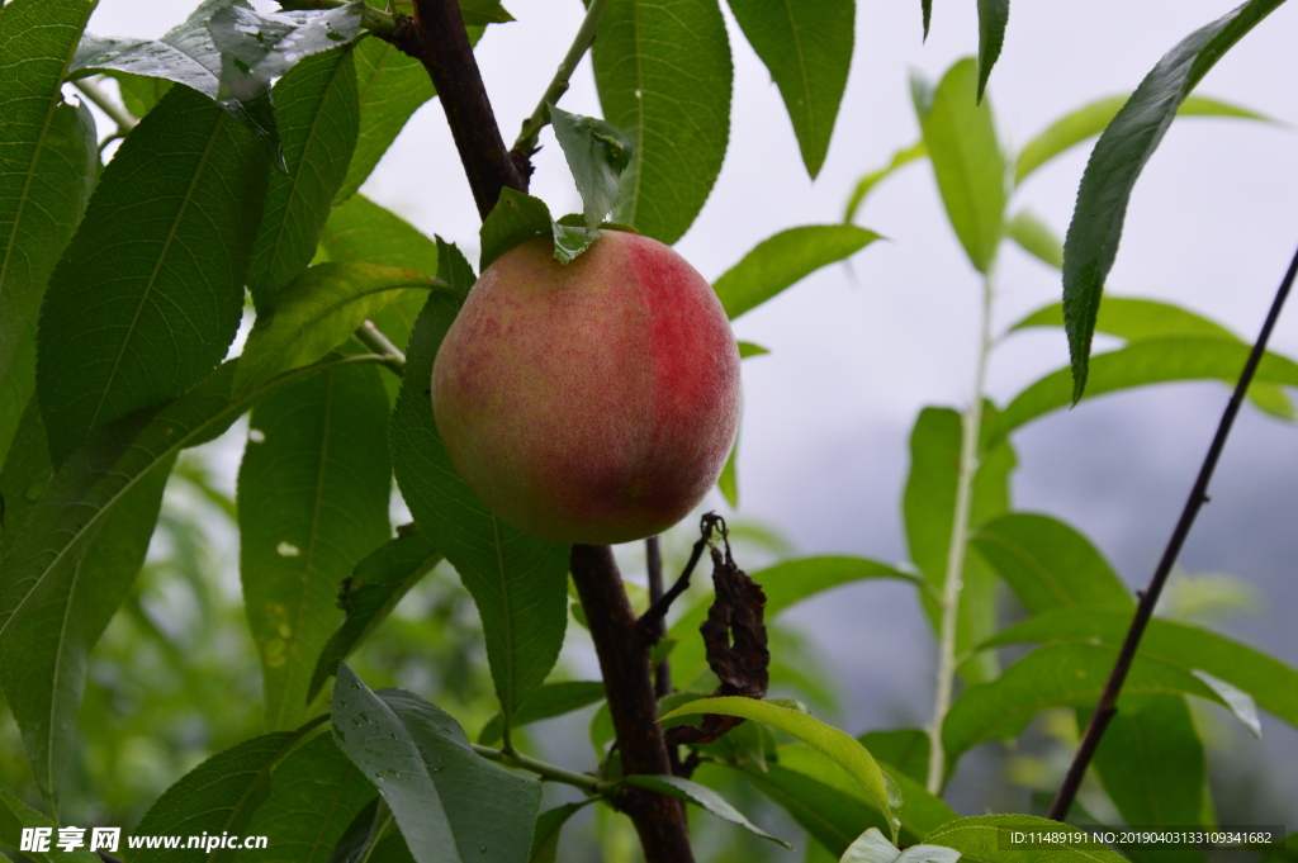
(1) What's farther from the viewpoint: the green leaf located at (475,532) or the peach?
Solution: The farther one is the green leaf.
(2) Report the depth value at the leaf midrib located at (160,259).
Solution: Looks like 33.5 cm.
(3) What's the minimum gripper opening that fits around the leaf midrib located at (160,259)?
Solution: Something like 0.2 cm.
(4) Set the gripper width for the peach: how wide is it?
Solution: It measures about 6.0 cm.
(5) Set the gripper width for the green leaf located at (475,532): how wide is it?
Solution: Close to 2.6 cm.
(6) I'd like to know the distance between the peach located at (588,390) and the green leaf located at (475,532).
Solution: They're about 7.2 cm apart.
